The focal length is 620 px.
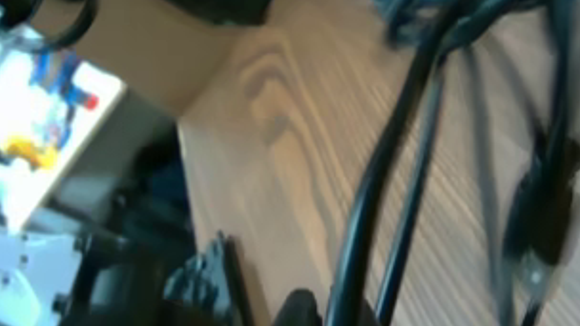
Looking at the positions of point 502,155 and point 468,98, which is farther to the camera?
point 468,98

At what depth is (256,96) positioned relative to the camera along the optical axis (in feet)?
2.668

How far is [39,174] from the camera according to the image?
2.201 metres

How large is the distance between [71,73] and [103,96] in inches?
8.27

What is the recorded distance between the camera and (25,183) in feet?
7.348

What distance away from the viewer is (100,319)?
45.6cm

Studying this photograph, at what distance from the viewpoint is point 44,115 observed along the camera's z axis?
222.5 centimetres

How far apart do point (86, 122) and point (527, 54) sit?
187.2 centimetres

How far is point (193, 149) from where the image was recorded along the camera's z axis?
907 millimetres

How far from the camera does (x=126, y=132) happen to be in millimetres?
2286

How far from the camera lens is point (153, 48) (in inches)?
37.93

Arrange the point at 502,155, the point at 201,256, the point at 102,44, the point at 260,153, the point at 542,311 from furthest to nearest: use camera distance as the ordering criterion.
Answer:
the point at 102,44 > the point at 260,153 > the point at 201,256 > the point at 502,155 > the point at 542,311

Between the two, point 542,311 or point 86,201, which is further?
point 86,201

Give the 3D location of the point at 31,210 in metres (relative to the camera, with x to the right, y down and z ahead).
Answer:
(-0.848, 0.150, 2.124)

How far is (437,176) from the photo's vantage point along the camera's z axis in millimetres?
462

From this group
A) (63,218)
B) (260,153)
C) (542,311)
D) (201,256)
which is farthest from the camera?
(63,218)

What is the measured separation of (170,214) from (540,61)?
2.049 meters

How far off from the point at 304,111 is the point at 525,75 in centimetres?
29.6

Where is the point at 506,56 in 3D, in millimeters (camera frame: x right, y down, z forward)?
(166, -82, 459)

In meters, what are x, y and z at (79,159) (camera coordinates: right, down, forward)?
(-0.757, -0.021, 2.300)

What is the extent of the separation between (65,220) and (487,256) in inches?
88.60

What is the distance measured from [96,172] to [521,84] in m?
2.112

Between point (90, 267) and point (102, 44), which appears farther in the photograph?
point (102, 44)
